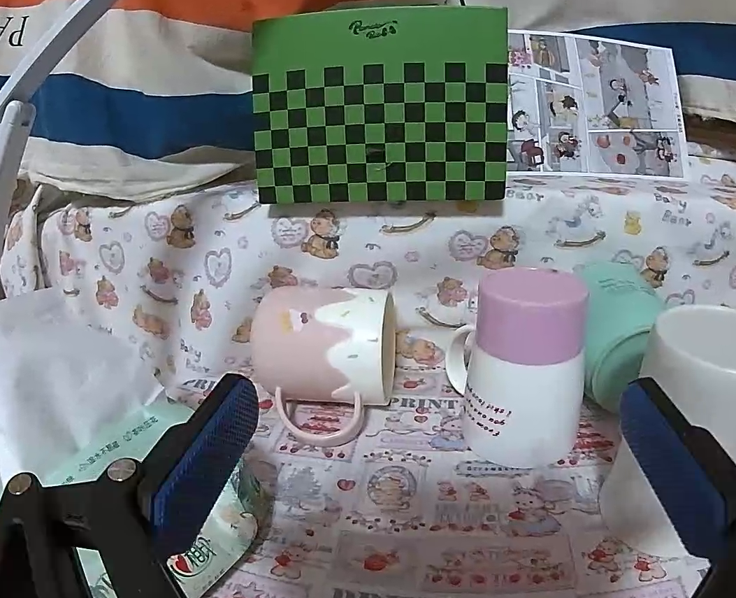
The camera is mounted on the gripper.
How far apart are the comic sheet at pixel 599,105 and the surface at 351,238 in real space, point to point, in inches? 11.2 inches.
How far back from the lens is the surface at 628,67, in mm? 346 millimeters.
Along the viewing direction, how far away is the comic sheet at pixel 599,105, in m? 0.353 meters.
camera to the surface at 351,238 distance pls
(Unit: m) 0.316 meters.
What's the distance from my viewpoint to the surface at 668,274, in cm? 29.5 centimeters.
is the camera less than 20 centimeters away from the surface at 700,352 Yes.
